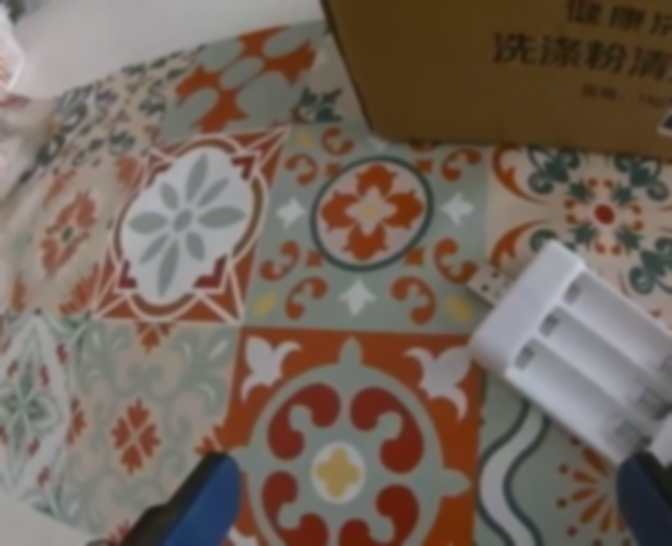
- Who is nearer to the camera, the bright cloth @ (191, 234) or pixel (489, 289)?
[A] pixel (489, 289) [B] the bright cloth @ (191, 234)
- A
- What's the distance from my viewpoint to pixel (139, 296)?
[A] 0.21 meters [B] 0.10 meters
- A
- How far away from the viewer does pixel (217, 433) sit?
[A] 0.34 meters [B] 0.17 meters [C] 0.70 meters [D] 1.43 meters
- B
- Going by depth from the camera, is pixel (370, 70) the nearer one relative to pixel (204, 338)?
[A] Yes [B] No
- A
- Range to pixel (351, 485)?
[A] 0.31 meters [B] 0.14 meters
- B
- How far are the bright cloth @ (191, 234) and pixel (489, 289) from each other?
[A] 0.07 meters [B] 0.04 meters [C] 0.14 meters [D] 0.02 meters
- C
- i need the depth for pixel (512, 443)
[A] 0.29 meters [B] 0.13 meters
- B
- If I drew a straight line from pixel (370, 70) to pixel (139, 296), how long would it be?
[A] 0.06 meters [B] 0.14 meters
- B
